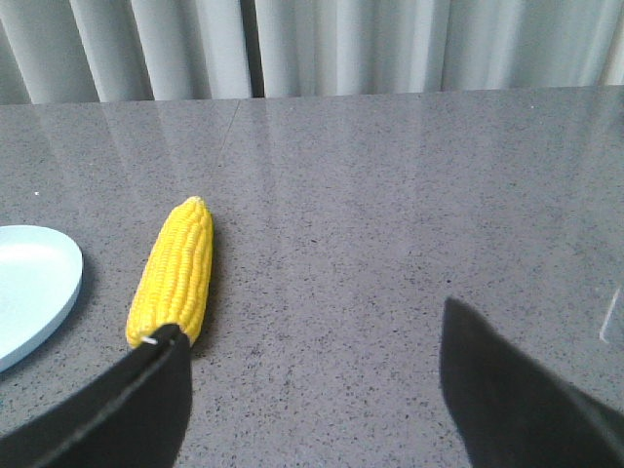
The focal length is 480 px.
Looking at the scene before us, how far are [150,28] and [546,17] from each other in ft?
1.864

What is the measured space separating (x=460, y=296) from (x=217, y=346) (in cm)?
19.3

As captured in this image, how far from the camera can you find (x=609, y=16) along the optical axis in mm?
683

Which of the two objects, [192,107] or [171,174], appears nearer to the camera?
[171,174]

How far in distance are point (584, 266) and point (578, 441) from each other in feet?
1.284

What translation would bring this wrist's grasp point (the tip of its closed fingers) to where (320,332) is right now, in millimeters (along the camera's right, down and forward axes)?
(6, 51, 244)

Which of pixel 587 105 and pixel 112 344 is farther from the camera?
pixel 587 105

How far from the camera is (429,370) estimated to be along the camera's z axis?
0.329 metres

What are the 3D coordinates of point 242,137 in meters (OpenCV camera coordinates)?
(-0.088, -0.112, 0.635)

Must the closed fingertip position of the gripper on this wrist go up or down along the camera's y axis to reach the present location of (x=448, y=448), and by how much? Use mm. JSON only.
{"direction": "down", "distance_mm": 101}

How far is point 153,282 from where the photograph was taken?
34.8 centimetres

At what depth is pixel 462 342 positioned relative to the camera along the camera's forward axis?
4.01 inches

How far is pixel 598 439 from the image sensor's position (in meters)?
0.065

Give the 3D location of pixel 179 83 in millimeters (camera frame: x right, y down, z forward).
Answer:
(-202, -218, 754)

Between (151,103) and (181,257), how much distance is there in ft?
1.480

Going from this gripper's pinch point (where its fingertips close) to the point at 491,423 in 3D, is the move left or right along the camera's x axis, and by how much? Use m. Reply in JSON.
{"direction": "right", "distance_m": 0.031}

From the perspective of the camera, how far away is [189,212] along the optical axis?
0.424 m

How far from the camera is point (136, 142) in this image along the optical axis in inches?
24.98

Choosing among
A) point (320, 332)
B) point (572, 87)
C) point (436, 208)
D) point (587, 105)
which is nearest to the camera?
point (320, 332)

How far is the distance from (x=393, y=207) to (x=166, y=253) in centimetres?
23.1

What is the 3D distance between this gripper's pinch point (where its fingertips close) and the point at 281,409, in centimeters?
21.4

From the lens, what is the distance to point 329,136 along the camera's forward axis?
62.6 cm

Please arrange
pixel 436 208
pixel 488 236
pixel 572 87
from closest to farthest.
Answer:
1. pixel 488 236
2. pixel 436 208
3. pixel 572 87

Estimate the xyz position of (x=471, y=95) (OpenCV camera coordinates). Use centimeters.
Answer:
(24.0, -18.8, 71.2)

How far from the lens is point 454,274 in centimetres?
40.4

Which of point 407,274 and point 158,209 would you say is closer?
point 407,274

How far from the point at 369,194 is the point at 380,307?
0.164 meters
